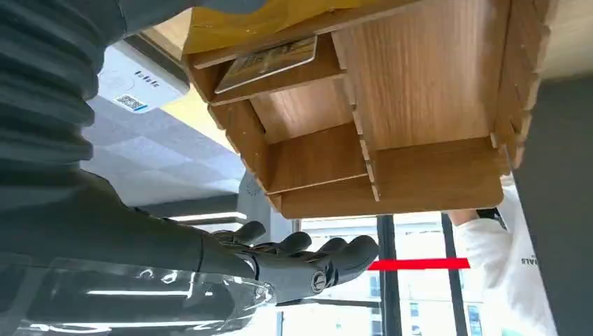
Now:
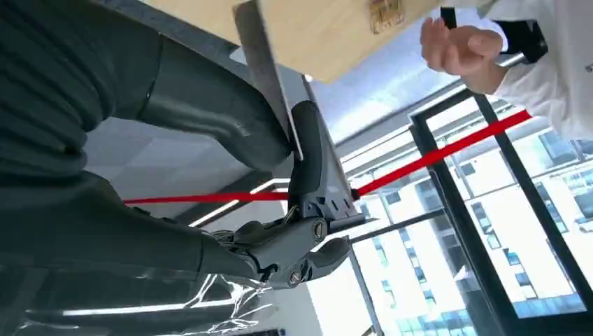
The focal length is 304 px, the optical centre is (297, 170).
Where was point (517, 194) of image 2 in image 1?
[448, 309]
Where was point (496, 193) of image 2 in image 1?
[431, 302]
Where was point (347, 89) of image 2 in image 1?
hidden
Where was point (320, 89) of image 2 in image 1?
hidden
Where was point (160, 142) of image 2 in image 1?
[145, 141]
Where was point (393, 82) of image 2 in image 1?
hidden
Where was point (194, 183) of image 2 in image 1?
[160, 186]
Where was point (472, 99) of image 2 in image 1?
[439, 211]
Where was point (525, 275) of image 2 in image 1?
out of view
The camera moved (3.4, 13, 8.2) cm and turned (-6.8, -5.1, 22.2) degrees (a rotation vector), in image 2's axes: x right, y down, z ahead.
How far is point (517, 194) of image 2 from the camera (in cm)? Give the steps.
In image 1: (448, 309)
Lens distortion: small
Corrected for the turn = (448, 309) rotated by (6.8, 5.1, -22.2) degrees = (513, 202)
Parallax in y = 202 - 194 = 8 px, too small to triangulate
Depth by eye ~ 292.0 cm
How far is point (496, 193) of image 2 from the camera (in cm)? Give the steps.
In image 1: (431, 302)
Lens distortion: small
Corrected for the turn = (431, 302) rotated by (6.8, 5.1, -22.2) degrees = (494, 202)
Parallax in y = 202 - 193 = 9 px, too small to triangulate
Depth by eye ~ 303.2 cm
